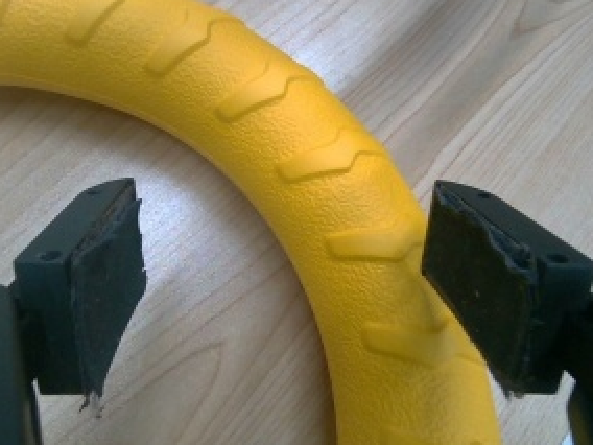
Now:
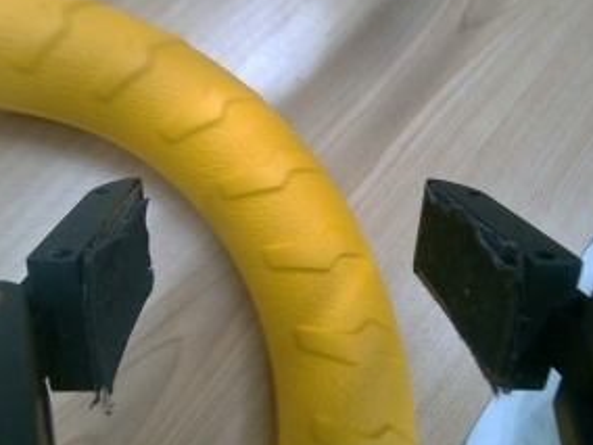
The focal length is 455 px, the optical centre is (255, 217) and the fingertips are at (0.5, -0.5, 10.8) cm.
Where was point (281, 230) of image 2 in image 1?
[347, 215]
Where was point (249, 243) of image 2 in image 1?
[310, 230]
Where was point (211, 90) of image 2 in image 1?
[271, 67]
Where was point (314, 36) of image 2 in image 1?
[363, 35]
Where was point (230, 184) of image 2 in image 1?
[291, 165]
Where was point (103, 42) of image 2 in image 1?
[159, 15]
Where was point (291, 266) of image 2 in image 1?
[359, 255]
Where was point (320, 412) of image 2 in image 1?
[394, 424]
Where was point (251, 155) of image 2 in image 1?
[314, 135]
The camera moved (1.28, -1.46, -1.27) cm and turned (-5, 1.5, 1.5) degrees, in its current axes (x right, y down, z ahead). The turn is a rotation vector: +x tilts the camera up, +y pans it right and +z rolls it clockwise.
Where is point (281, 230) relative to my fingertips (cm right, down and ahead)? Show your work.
In image 1: (347, 215)
Lens distortion: small
With the camera's turn undone = (347, 215) rotated by (5, -1.5, -1.5) degrees = (334, 173)
Shift in y = 173 - 230 = -57 px
Pixels from centre = 173 - 217 = -44 px
Depth = (focal length * move down - pixels from centre * move ahead) / shift = (455 * (-1.46) - (-44) * (-1.27)) / (-57) = (-664.3 - 55.88) / (-57) = -720.18 / (-57) = 12.6 cm
Right of the camera = (x - centre x) * depth / focal length = (281 - 255) * 12.6 / 455 = 0.7 cm
Down from the camera = (y - centre y) * depth / focal length = (230 - 217) * 12.6 / 455 = 0.4 cm
Offset = (right, down, depth) - fingertips = (0.7, 0.4, 12.6) - (0.5, -0.5, 10.8) = (0.2, 0.9, 1.8) cm
Would closing now pinch that exact spot? no
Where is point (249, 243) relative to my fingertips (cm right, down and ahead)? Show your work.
In image 1: (310, 230)
Lens distortion: small
With the camera's turn undone = (310, 230) rotated by (5, -1.5, -1.5) degrees = (298, 189)
Shift in y = 189 - 243 = -54 px
Pixels from centre = 189 - 217 = -28 px
Depth = (focal length * move down - pixels from centre * move ahead) / shift = (455 * (-1.46) - (-28) * (-1.27)) / (-54) = (-664.3 - 35.56) / (-54) = -699.86 / (-54) = 13.0 cm
Right of the camera = (x - centre x) * depth / focal length = (249 - 255) * 13.0 / 455 = -0.2 cm
Down from the camera = (y - centre y) * depth / focal length = (243 - 217) * 13.0 / 455 = 0.7 cm
Offset = (right, down, depth) - fingertips = (-0.2, 0.7, 13.0) - (0.5, -0.5, 10.8) = (-0.7, 1.2, 2.2) cm
Would closing now pinch that exact spot? no
